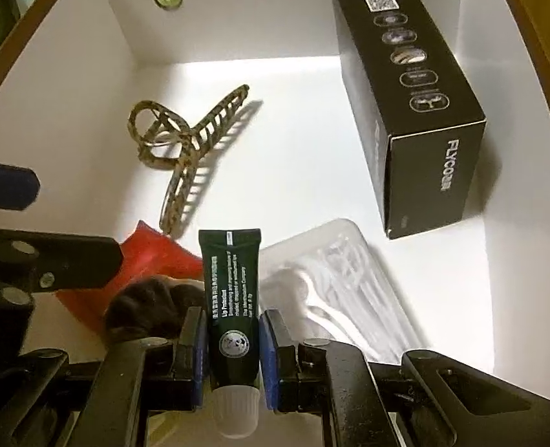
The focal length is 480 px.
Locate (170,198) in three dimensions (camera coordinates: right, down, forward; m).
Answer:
(-0.060, -0.014, 0.273)

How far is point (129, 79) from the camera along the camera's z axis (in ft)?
1.10

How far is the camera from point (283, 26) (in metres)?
0.31

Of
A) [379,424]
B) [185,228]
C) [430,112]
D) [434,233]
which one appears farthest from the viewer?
[185,228]

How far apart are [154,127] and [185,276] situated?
0.346ft

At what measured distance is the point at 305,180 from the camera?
0.28 metres

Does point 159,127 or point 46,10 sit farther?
point 159,127

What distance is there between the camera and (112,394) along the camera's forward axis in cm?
7.3

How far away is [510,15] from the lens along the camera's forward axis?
0.595ft

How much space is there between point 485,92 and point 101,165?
24.0 centimetres

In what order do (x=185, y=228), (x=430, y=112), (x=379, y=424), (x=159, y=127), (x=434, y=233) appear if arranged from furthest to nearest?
(x=159, y=127) > (x=185, y=228) > (x=434, y=233) > (x=430, y=112) > (x=379, y=424)

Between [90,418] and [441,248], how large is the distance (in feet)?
0.70

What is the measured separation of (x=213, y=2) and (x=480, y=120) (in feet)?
0.65

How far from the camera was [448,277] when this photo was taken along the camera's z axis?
9.29 inches

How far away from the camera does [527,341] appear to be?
165 millimetres

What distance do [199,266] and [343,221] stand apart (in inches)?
3.11

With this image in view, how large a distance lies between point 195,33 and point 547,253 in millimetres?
271

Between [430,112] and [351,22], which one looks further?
[351,22]

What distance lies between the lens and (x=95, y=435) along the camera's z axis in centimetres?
6.2

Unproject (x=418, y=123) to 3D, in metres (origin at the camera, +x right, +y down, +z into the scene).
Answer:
(0.060, -0.041, 0.191)

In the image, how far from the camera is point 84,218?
0.28 meters

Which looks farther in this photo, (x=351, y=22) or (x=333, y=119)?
(x=333, y=119)

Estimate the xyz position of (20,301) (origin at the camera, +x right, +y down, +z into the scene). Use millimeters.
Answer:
(-55, 17, 94)
